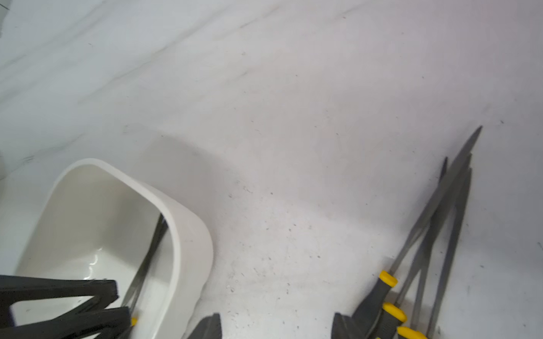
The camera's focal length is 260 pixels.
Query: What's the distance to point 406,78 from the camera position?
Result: 8.7 inches
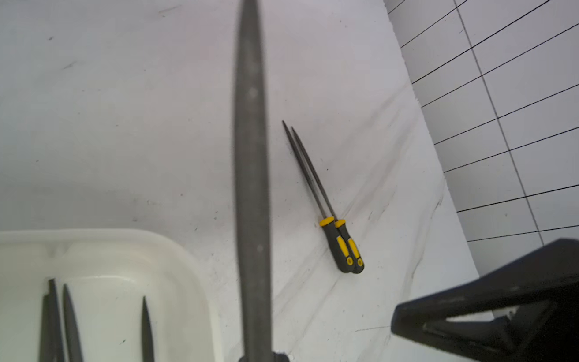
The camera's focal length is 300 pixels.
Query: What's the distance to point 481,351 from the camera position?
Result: 5.6 inches
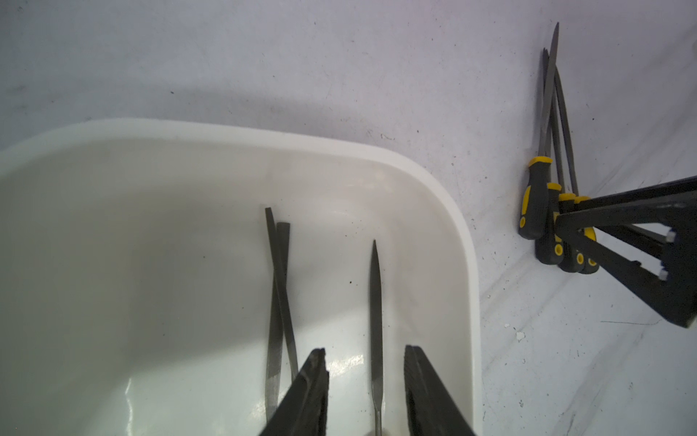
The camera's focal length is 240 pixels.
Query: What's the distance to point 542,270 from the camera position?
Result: 8.1 inches
